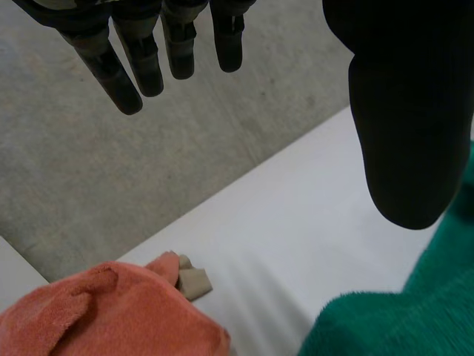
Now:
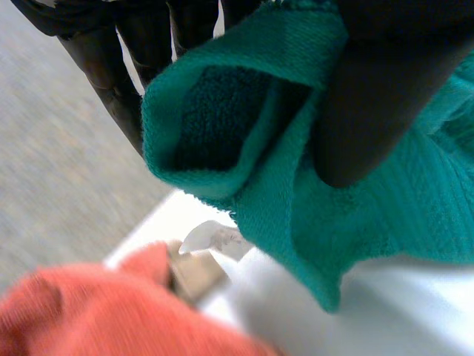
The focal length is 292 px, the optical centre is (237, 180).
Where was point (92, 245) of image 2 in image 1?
[120, 238]
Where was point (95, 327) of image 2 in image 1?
[137, 300]
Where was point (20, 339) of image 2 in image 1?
[95, 297]
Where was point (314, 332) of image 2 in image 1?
[248, 329]
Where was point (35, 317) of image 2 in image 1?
[103, 287]
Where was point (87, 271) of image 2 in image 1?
[135, 268]
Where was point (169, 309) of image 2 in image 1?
[177, 300]
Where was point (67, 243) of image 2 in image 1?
[102, 233]
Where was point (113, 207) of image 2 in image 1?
[141, 213]
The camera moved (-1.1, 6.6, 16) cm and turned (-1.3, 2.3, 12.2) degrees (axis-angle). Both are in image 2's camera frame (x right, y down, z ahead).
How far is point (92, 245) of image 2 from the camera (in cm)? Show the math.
In image 1: (120, 238)
Lens distortion: small
Without the rotation = (120, 238) rotated by (1.3, -2.3, -12.2) degrees = (121, 257)
Shift in x = 121 − 92 = 29 px
Pixels from centre = 121 − 237 = -116 px
Depth = (focal length × move right − pixels from centre × move ahead) ÷ shift = (292 × (-1.1) − (-116) × 16) ÷ 29 = (-321.2 − (-1856)) ÷ 29 = 1534.8 ÷ 29 = 52.9 cm
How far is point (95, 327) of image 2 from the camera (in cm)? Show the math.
In image 1: (137, 300)
Lens distortion: small
Without the rotation = (137, 300) rotated by (1.3, -2.3, -12.2) degrees = (152, 313)
Shift in x = 152 − 95 = 57 px
Pixels from centre = 152 − 237 = -85 px
Depth = (focal length × move right − pixels from centre × move ahead) ÷ shift = (292 × (-1.1) − (-85) × 16) ÷ 57 = (-321.2 − (-1360)) ÷ 57 = 1038.8 ÷ 57 = 18.2 cm
